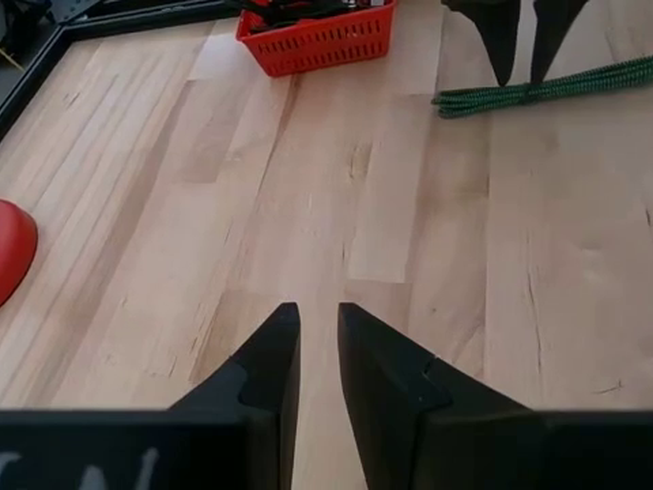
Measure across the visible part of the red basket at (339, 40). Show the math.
Real size ≈ 13.7 cm
Opposite edges: (246, 44), (389, 33)
Size in pixels = √((389 − 246)² + (44 − 33)²) = 143 px
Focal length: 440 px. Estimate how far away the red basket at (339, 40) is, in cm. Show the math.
Distance = focal length × real size / size in pixels = 440 × 13.7 / 143 = 42.2 cm
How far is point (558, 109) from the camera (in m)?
0.343
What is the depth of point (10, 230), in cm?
42.3
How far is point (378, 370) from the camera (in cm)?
7.5
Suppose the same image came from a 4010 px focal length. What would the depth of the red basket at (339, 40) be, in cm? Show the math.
Distance = focal length × real size / size in pixels = 4010 × 13.7 / 143 = 384.2 cm
